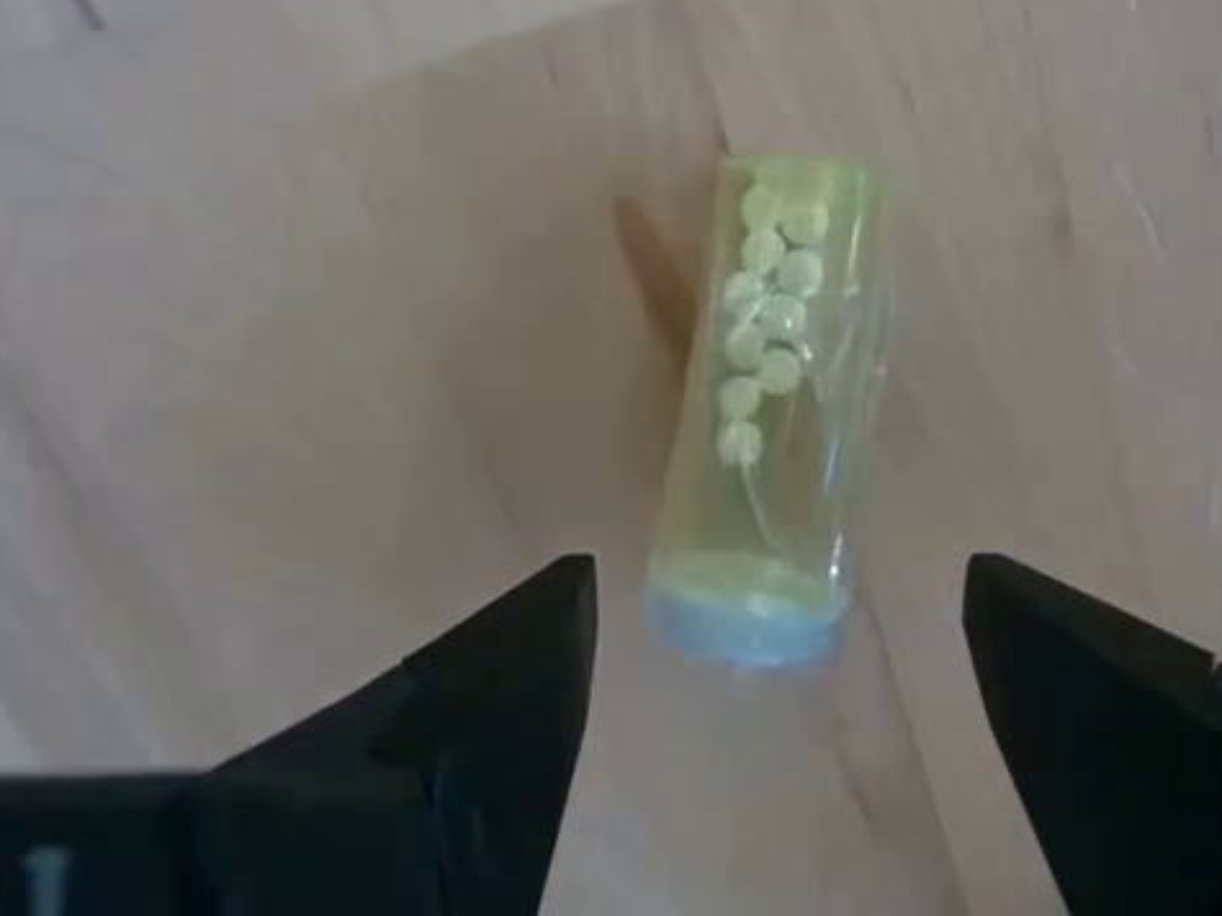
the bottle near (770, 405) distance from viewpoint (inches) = 4
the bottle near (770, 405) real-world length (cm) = 7
